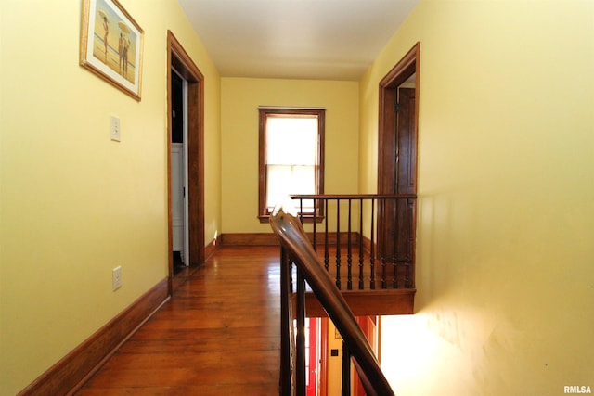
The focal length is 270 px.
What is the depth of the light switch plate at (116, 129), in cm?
157.3
